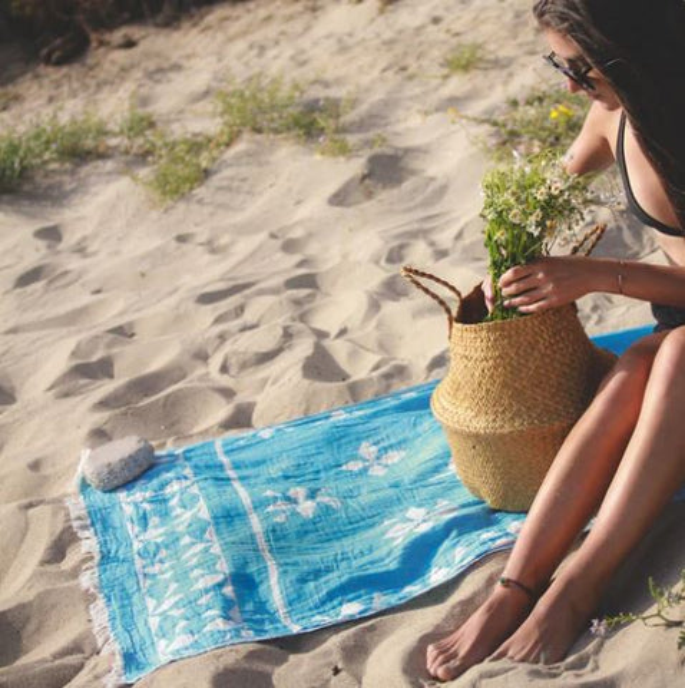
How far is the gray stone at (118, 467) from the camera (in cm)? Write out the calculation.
Edges: (83, 477), (153, 447)
Actual size ≈ 22.4 cm
Size in the image = √((153 − 83)² + (477 − 447)²) = 76 px
Focal length ≈ 1280 px
Distance = focal length × actual size / size in the image = 1280 × 22.4 / 76 = 377.3 cm
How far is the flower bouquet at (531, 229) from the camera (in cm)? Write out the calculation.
Edges: (587, 184), (490, 316)
Actual size ≈ 38.0 cm
Size in the image = √((587 − 490)² + (316 − 184)²) = 164 px
Distance = focal length × actual size / size in the image = 1280 × 38.0 / 164 = 296.6 cm
